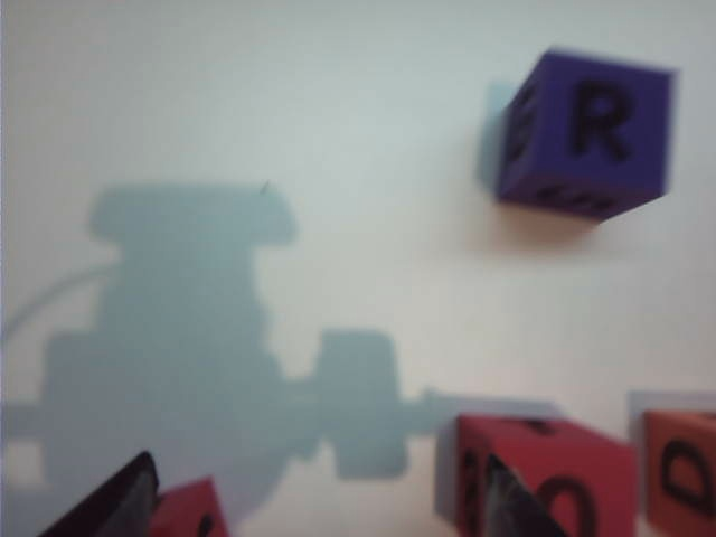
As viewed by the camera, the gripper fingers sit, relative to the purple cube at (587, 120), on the left.
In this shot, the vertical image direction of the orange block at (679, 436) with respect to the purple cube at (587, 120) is down.
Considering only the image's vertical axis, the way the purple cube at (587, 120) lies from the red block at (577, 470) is up.
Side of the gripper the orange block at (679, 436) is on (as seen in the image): right
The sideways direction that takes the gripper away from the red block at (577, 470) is left.
